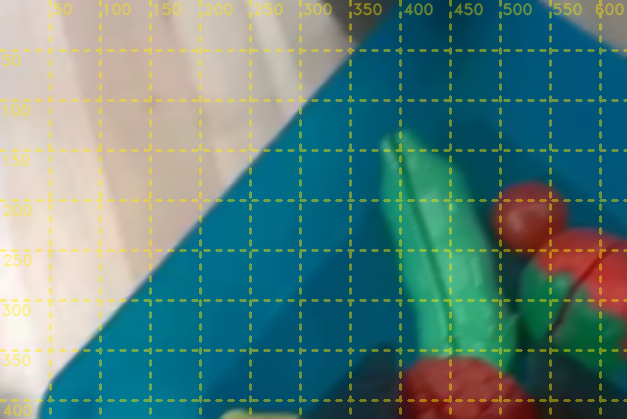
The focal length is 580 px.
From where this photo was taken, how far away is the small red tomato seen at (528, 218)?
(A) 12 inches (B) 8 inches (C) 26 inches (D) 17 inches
B
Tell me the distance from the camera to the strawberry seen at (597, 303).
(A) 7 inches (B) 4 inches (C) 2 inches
A
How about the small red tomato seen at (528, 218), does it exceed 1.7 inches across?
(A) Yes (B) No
B
